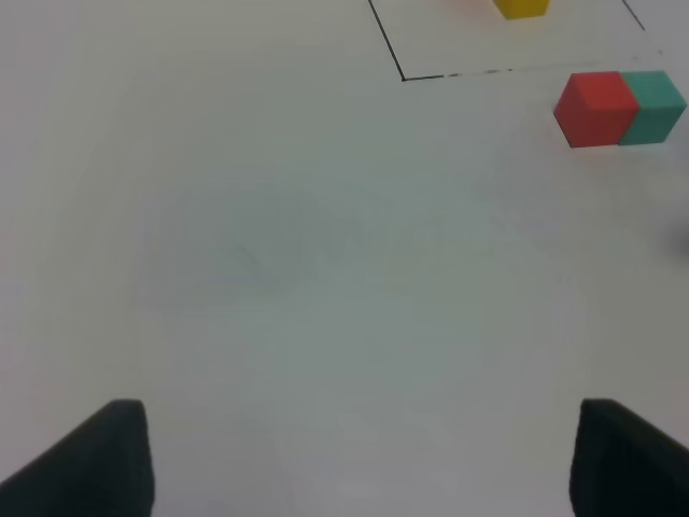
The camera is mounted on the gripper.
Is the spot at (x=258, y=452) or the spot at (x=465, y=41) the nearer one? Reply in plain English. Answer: It's the spot at (x=258, y=452).
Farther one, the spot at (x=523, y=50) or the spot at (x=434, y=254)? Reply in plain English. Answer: The spot at (x=523, y=50), by depth.
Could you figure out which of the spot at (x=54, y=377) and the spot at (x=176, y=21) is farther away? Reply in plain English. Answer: The spot at (x=176, y=21) is more distant.
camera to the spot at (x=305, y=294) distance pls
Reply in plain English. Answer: Somewhere near 39.3 centimetres.
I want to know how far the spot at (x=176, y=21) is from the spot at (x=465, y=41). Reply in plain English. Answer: The distance is about 23.5 centimetres.
